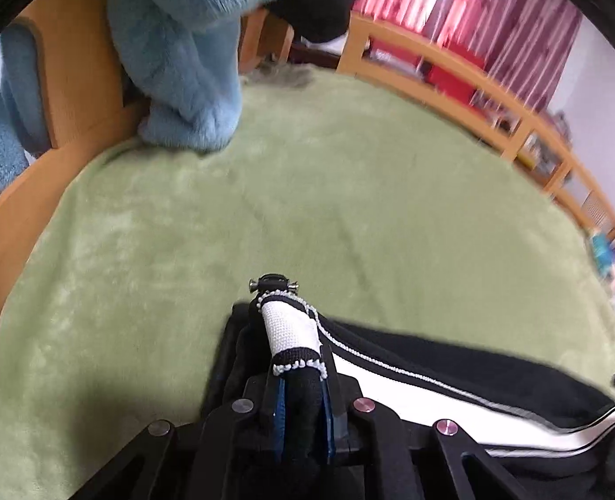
* **closer one (the spot at pixel <164, 279>, the spot at pixel <233, 249>):** The spot at pixel <164, 279>.
* **the spot at pixel <272, 453> or the spot at pixel <100, 158> nearer camera:** The spot at pixel <272, 453>.
* **the spot at pixel <483, 468> depth from viewpoint:** 4.1 cm.
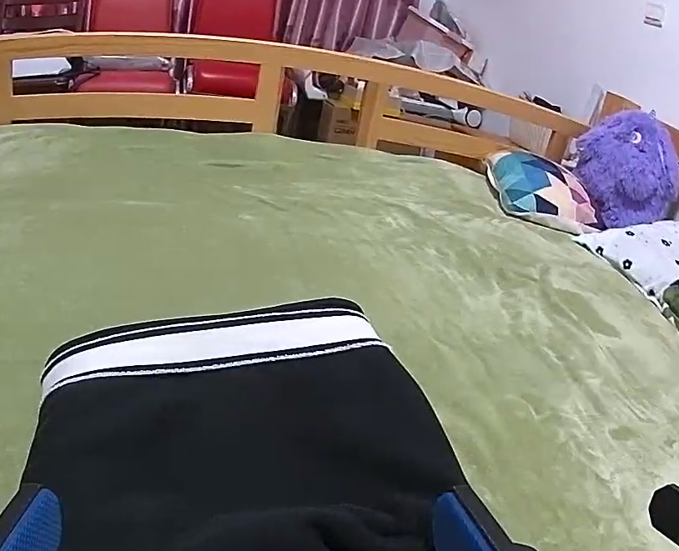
* **closer one (the spot at pixel <276, 391>, the spot at pixel <21, 326>):** The spot at pixel <276, 391>.
* **the spot at pixel <56, 156> or the spot at pixel <216, 534> nearer camera:** The spot at pixel <216, 534>.
* **the spot at pixel <24, 222> depth from viewpoint:** 68.3 cm.
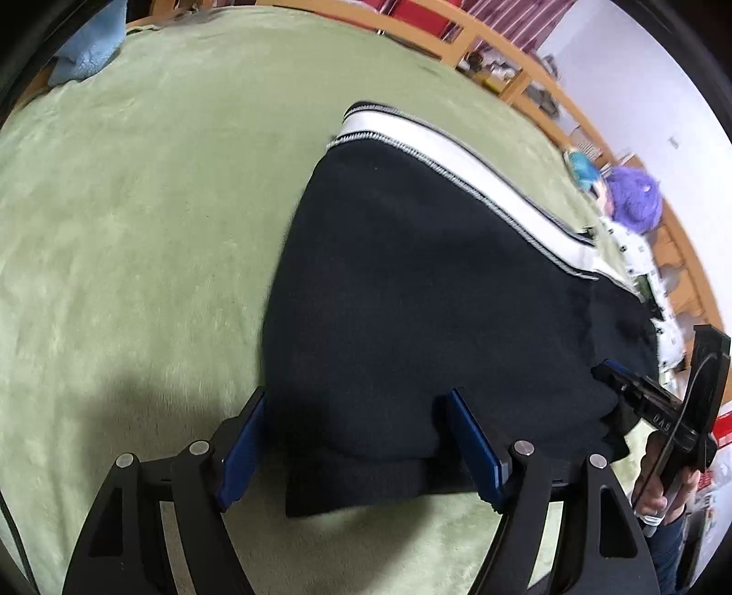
* **closer one (the spot at pixel <477, 457>, the spot at pixel <464, 273>):** The spot at pixel <477, 457>.
* **the spot at pixel <238, 422> or the spot at pixel <202, 418> nearer camera:** The spot at pixel <238, 422>.
* **the spot at pixel <394, 313> depth from viewpoint:** 12.7 cm.
